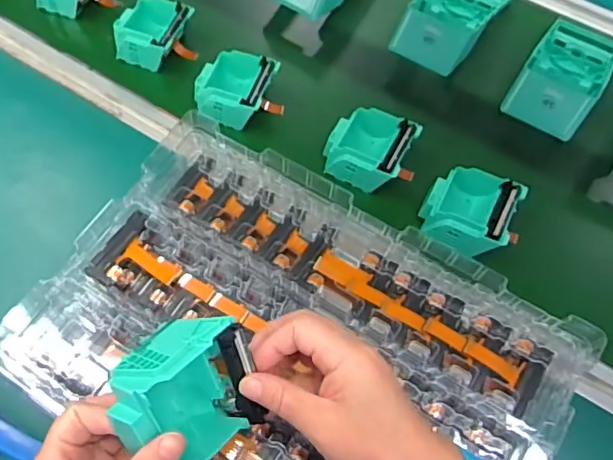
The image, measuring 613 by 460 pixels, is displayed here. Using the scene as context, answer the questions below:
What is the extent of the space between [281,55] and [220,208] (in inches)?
11.27

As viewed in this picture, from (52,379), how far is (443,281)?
317mm

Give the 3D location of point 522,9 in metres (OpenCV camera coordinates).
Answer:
(0.268, -0.273, 0.758)

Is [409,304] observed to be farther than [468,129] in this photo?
No

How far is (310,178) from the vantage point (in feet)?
1.560

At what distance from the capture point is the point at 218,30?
2.301 ft

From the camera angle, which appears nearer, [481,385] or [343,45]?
[481,385]

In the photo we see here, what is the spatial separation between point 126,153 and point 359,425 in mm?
413

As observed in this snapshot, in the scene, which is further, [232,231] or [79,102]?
[79,102]

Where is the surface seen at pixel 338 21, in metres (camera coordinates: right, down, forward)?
(0.035, -0.261, 0.734)

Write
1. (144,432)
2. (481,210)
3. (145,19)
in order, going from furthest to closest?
(145,19)
(481,210)
(144,432)

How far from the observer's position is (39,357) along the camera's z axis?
1.249 feet

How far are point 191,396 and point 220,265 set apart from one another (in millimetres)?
133

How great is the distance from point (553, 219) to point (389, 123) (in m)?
0.228

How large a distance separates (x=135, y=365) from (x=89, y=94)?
43.6 cm

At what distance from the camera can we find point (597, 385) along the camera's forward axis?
0.489 metres

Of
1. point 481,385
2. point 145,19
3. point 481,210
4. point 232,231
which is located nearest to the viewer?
point 481,385

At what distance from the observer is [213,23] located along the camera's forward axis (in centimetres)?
70.7

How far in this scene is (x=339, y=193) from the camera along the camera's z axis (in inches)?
18.53

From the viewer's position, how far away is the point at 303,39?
2.318 feet

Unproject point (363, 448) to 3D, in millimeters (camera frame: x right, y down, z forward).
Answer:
(29, 116, 274)

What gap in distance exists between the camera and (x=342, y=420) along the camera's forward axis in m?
0.279

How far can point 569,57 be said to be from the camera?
0.699 meters
